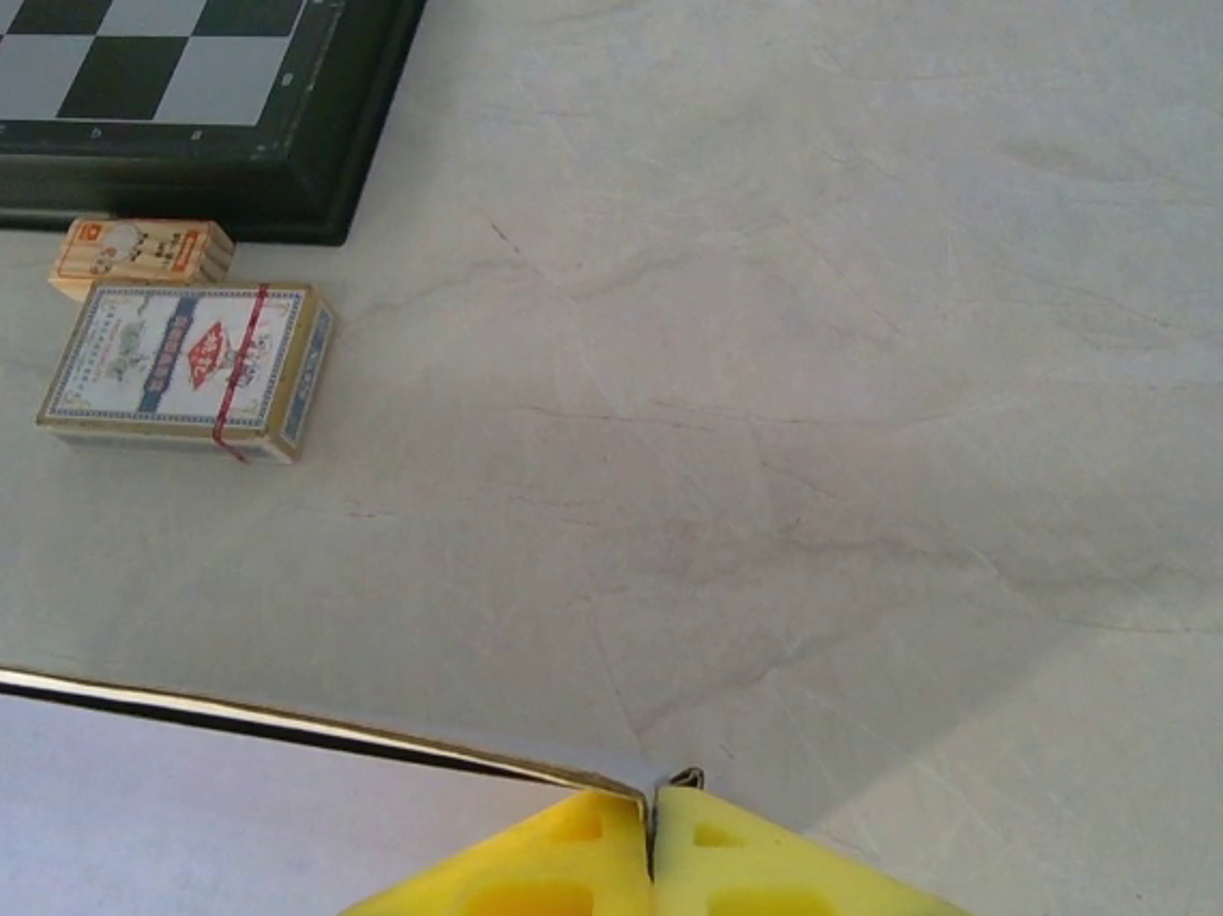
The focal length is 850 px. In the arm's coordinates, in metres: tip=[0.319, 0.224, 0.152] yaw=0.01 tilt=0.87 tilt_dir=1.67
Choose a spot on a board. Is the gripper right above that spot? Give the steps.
Board: at (232, 112)
Going straight down, the gripper lands at: (705, 859)
Error right in the picture ≈ -0.150 m
Error up in the picture ≈ 0.239 m
Picture right, in the arm's axes = (cos(yaw), sin(yaw)) = (cos(0.01), sin(0.01)) = (1.000, 0.010)
Picture up, in the arm's axes = (-sin(yaw), cos(yaw)) = (-0.010, 1.000)
Move = error right × picture right + error up × picture up = -0.150 × (1.000, 0.010) + 0.239 × (-0.010, 1.000) = (-0.152, 0.237) m
Target = tip + move = (0.319, 0.224) + (-0.152, 0.237) = (0.167, 0.461) m
Length of the move = √((-0.152)² + 0.237²) = 0.282 m
Lined up (within 0.02 m)? 0.282 ≥ 0.02, so no
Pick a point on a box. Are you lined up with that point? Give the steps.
Box: at (170, 365)
Going straight down, the gripper lands at: (705, 859)
Error right in the picture ≈ -0.170 m
Error up in the picture ≈ 0.154 m
Picture right, in the arm's axes = (cos(yaw), sin(yaw)) = (cos(0.01), sin(0.01)) = (1.000, 0.010)
Picture up, in the arm's axes = (-sin(yaw), cos(yaw)) = (-0.010, 1.000)
Move = error right × picture right + error up × picture up = -0.170 × (1.000, 0.010) + 0.154 × (-0.010, 1.000) = (-0.172, 0.152) m
Target = tip + move = (0.319, 0.224) + (-0.172, 0.152) = (0.147, 0.376) m
Length of the move = √((-0.172)² + 0.152²) = 0.230 m
Lined up (within 0.02 m)? 0.230 ≥ 0.02, so no
